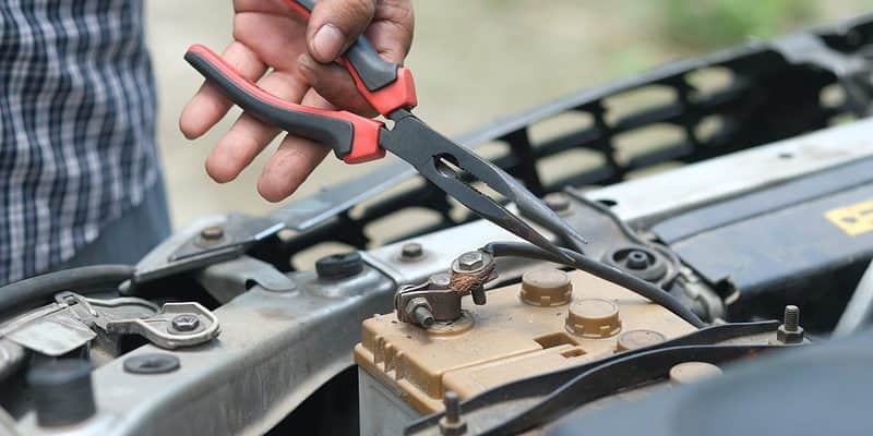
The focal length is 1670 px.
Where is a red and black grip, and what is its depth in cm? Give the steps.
Position in the image: (291, 114)
Endpoints: (184, 58), (383, 154)
Span in the image = √((383 - 184)² + (154 - 58)²) = 221 px
Actual span ≈ 10.8 cm
Depth = focal length × actual span / span in the image = 1670 × 10.8 / 221 = 81.6 cm
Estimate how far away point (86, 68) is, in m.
0.996
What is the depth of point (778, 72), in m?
1.139
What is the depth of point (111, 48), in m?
1.017
